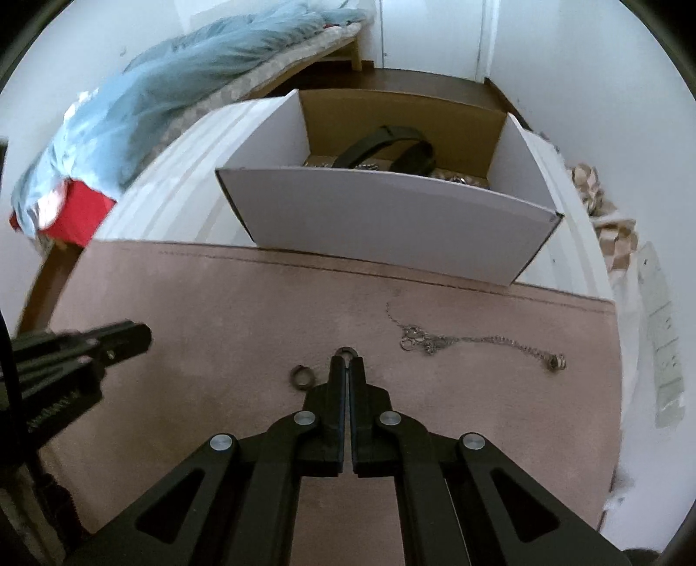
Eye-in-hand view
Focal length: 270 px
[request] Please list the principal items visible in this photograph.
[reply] Gripper, open box, dark band, chain, two small rings, brown mat, bedding, door
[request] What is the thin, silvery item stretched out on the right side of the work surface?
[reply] A fine metal chain
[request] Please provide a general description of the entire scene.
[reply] A black gripper extends over a brown mat on which two small ring-shaped objects and a thin chain are lying. Behind them stands an open white box with a tan interior, containing a dark band and some small metallic items. In the background are a bed with light blue bedding, white walls and a white door.
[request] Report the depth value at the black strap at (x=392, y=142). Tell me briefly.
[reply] 15.8 centimeters or so.
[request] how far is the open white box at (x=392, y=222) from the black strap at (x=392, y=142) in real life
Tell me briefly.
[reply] Approximately 7.1 centimeters.
